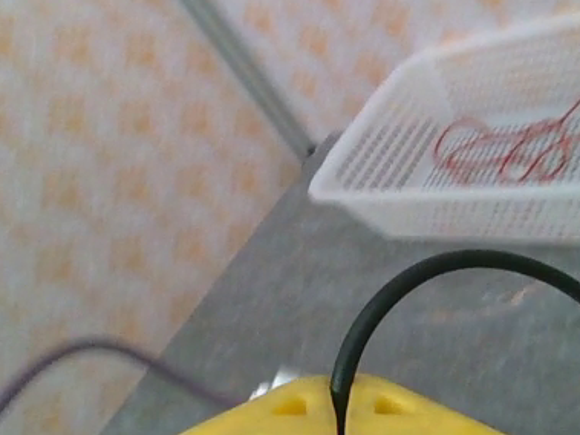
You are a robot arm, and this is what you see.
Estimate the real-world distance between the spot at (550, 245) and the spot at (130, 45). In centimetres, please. 61.7
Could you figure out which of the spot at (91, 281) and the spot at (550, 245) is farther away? spot at (91, 281)
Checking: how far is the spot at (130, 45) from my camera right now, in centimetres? 84.2
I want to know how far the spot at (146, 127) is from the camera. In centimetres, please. 86.0
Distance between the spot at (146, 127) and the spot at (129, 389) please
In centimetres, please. 36.1
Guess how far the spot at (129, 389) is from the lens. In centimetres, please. 85.1
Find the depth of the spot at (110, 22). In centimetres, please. 82.3
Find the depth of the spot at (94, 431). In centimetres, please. 82.0
